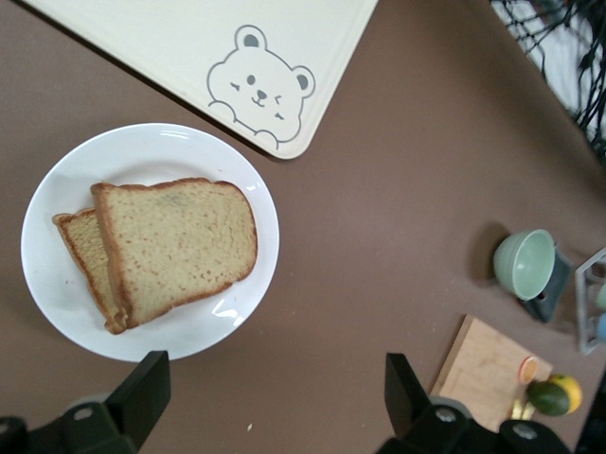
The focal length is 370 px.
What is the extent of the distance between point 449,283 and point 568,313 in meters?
0.42

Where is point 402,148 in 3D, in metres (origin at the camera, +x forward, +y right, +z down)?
(0.511, 0.136, -0.113)

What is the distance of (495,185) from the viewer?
62.3 cm

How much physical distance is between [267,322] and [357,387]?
0.624ft

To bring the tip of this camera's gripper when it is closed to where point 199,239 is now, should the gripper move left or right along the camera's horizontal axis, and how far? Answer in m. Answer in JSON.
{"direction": "left", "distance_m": 0.087}

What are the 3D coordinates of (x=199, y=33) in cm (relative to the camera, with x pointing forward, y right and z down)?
(35.9, -10.5, -19.3)

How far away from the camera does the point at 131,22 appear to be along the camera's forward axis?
0.33 metres

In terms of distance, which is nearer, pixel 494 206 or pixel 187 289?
pixel 187 289

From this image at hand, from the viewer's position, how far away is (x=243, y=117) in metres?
0.39

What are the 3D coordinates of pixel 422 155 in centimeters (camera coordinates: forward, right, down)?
(53.1, 17.0, -10.6)

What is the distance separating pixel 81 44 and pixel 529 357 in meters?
0.87

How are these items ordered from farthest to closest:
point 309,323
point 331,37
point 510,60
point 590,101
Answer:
1. point 590,101
2. point 510,60
3. point 309,323
4. point 331,37

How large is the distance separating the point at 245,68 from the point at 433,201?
0.33 metres

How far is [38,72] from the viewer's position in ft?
1.00

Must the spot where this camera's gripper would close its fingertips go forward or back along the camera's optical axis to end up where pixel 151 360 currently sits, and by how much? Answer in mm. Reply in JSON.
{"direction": "back", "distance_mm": 27}

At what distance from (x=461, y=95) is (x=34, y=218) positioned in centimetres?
56.0

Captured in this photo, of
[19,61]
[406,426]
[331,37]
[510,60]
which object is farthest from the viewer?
[510,60]

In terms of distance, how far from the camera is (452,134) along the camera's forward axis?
555 millimetres

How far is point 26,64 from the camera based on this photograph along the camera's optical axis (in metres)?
0.30

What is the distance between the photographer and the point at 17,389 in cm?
33.0

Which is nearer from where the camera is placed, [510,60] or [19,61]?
[19,61]

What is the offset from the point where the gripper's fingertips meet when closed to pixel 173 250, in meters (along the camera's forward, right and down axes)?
(0.156, -0.104, -0.041)

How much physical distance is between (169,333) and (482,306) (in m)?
0.54

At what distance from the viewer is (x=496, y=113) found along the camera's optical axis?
1.962 ft

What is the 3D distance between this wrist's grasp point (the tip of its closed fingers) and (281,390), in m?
0.34

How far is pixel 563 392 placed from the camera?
0.71m

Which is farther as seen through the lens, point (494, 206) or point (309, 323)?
point (494, 206)
